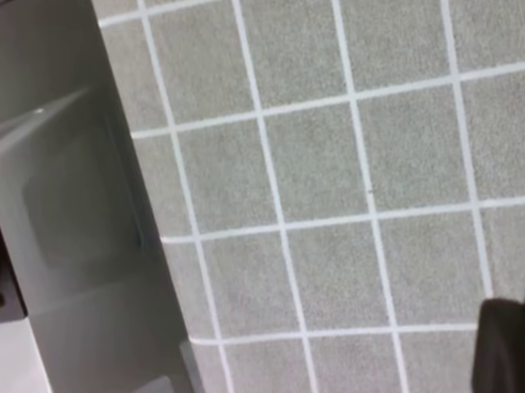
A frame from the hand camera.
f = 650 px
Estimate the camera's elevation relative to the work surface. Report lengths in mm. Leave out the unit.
246
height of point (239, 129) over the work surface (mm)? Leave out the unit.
0
